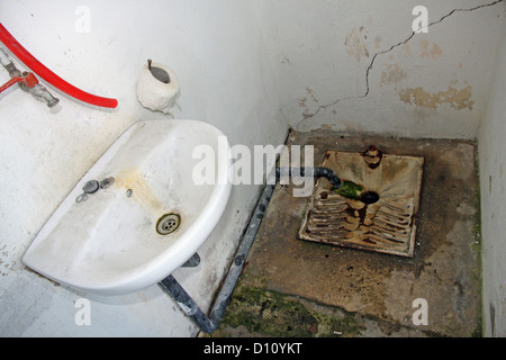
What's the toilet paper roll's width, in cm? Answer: 9.5 cm.
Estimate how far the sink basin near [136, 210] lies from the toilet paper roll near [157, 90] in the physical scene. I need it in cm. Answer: 26.9 cm.
